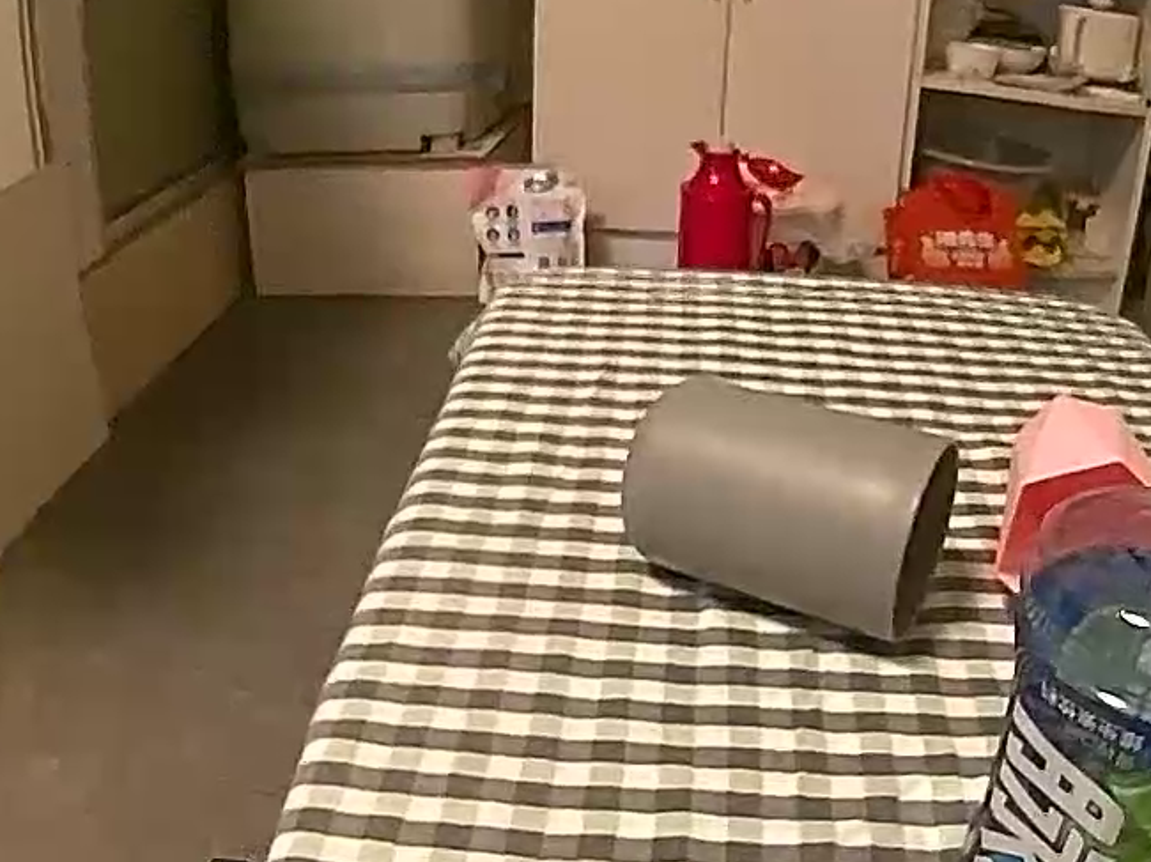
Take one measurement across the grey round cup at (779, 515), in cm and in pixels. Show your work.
Actual size: about 6.7 cm
Opposite edges: (754, 598), (815, 404)
Size in the image = sqrt((815 - 754)^2 + (598 - 404)^2) = 203 px
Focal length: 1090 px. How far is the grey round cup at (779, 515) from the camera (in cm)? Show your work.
Distance = focal length * actual size / size in the image = 1090 * 6.7 / 203 = 36.0 cm
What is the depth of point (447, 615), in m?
0.368
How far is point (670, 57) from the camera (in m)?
1.819
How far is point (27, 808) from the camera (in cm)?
89.1
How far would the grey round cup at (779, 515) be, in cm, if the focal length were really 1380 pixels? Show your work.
Distance = focal length * actual size / size in the image = 1380 * 6.7 / 203 = 45.5 cm
